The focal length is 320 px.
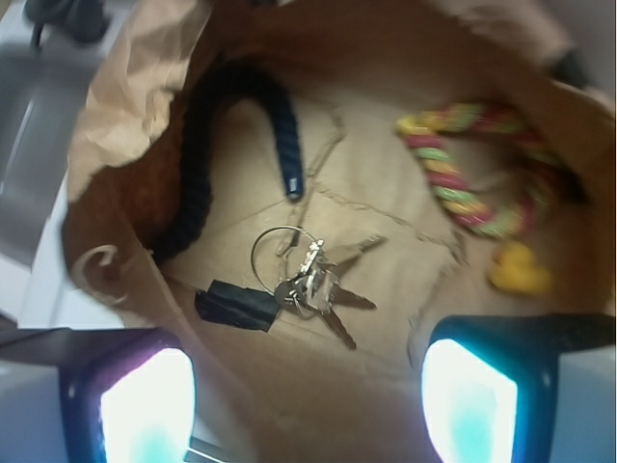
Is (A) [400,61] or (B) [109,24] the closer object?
(A) [400,61]

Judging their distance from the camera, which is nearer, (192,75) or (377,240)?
(192,75)

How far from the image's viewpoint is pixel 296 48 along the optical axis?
0.202m

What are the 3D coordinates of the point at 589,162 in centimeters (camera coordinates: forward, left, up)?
(14.0, -14.3, 3.6)

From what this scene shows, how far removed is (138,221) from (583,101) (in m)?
0.238

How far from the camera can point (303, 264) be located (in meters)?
0.213

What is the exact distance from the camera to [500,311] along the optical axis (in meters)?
0.206

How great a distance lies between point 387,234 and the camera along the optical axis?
0.215 metres

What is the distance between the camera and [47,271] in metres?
0.220

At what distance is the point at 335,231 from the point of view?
21.5cm

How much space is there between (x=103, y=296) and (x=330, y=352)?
0.517 feet

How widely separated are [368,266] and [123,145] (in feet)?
0.528

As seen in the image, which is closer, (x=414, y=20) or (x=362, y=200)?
(x=414, y=20)

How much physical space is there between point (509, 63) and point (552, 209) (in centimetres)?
10.3

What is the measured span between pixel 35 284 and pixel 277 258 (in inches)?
7.06

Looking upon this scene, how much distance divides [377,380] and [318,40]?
219mm

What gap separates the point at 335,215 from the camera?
215mm

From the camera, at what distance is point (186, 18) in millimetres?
110

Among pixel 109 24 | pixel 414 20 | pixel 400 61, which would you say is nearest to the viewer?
pixel 414 20

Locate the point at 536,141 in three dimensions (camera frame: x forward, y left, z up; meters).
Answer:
(0.184, -0.149, 0.058)

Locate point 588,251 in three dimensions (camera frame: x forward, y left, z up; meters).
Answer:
(0.162, -0.163, -0.008)

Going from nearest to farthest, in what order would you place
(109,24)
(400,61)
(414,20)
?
(414,20) < (400,61) < (109,24)

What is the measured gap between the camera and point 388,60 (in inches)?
7.75
